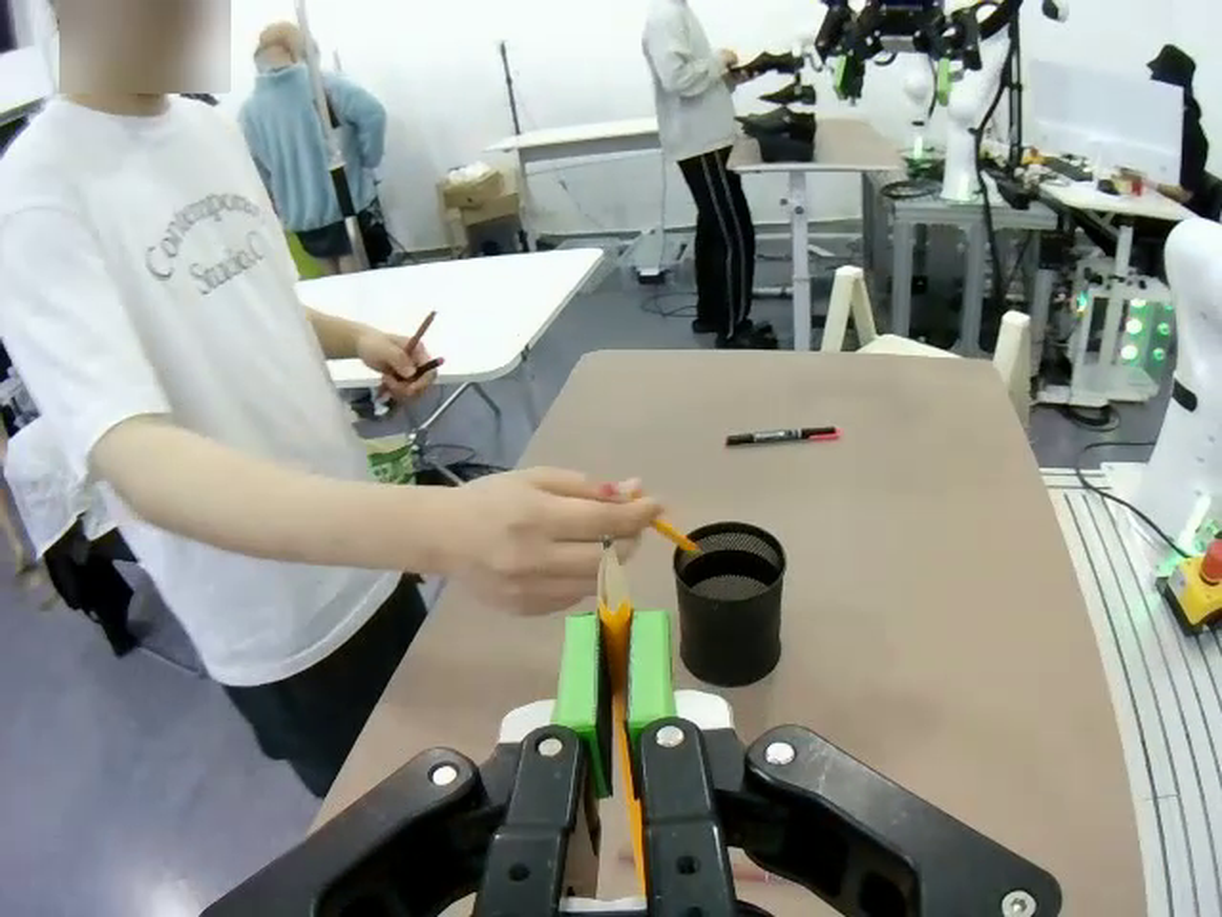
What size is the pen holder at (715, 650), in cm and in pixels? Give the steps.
Actual size ≈ 12.8 cm
Edges: (730, 522), (730, 686)
Apparent size = 686 - 522 = 164 px
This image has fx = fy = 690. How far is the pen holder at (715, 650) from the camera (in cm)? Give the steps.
Depth = focal length * actual size / apparent size = 690 * 12.8 / 164 = 53.9 cm
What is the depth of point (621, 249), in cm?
409.5
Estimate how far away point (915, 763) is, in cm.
43.9
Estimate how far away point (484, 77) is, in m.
3.742
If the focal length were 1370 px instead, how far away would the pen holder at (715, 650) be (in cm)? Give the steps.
Depth = focal length * actual size / apparent size = 1370 * 12.8 / 164 = 106.9 cm
